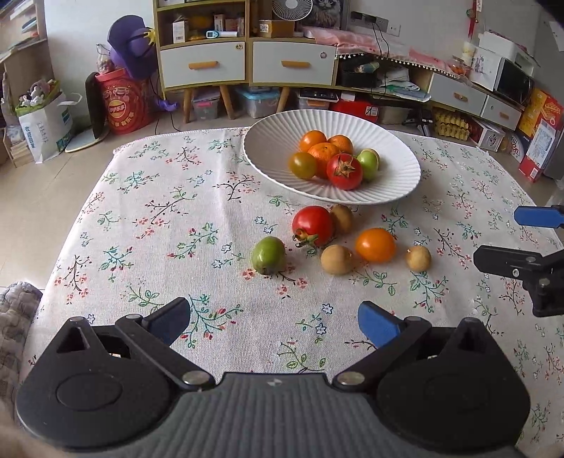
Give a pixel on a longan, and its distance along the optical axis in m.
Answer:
(342,218), 0.238 m

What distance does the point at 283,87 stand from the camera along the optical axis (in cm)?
105.5

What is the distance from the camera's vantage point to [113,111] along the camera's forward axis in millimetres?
987

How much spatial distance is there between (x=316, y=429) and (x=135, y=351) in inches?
2.39

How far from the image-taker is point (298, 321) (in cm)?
19.4

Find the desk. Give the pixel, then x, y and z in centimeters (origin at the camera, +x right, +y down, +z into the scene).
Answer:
(141, 211), at (-14.7, -3.2, 26.4)

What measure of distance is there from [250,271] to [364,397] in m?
0.174

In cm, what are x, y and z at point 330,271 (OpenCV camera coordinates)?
(4.7, 2.5, 21.5)

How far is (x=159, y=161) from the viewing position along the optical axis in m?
0.330

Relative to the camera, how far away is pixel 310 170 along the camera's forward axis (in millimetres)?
266

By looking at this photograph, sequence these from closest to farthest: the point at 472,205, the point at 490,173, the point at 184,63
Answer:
1. the point at 472,205
2. the point at 490,173
3. the point at 184,63

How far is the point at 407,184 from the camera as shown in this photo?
25.1cm

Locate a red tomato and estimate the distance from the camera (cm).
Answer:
[313, 226], 22.3 cm

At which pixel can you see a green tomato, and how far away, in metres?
[268,255], 0.207 metres

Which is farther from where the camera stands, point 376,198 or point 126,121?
point 126,121

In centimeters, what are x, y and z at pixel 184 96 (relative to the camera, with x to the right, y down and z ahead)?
(-40.9, -66.2, 102.1)

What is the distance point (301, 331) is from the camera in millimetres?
189

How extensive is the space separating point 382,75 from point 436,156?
3.086ft

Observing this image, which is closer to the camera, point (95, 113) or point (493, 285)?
point (493, 285)

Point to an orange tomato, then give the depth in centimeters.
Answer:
(375,245), 21.7 centimeters

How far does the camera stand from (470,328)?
0.074 m

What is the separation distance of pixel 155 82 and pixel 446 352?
1.440 meters
